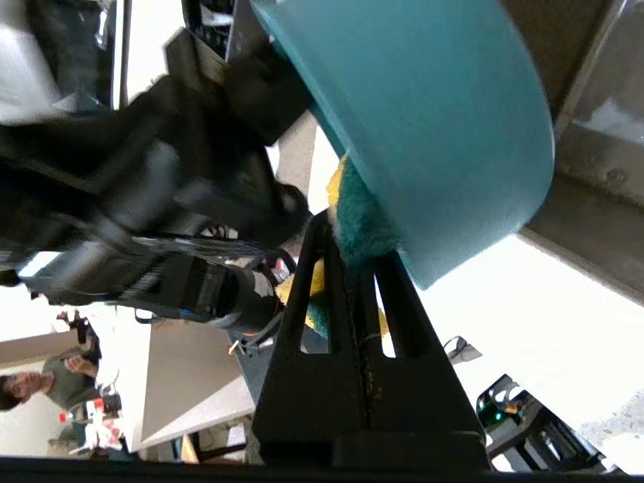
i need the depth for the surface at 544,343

0.302 m.

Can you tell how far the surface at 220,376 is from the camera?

1.762 m.

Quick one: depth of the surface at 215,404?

1.729 m.

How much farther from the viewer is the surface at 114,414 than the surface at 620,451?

1.274 m.

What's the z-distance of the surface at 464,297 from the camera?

0.349 m.

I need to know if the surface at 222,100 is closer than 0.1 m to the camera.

No.

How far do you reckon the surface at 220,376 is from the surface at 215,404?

0.114 m.

